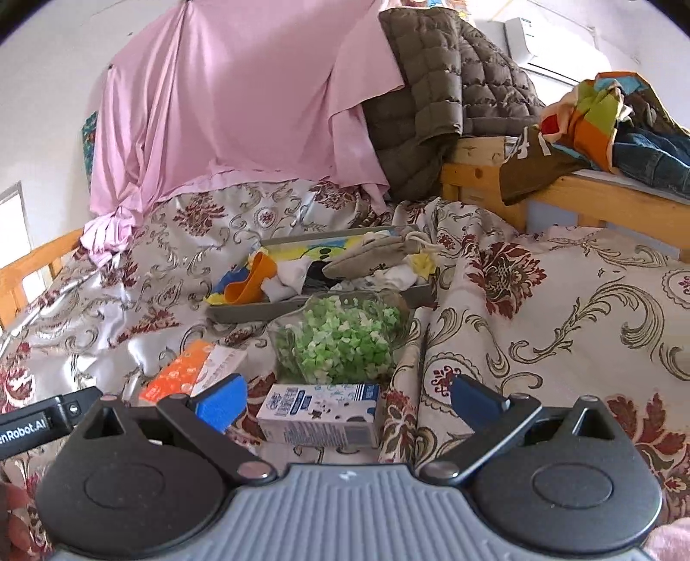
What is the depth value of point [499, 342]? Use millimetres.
336 millimetres
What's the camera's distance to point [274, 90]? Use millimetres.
990 millimetres
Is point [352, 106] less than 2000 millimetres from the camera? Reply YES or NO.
YES
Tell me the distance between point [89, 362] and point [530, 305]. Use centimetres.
60.9 centimetres
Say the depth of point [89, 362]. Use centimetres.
35.4 centimetres
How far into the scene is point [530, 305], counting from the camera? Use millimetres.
336 millimetres
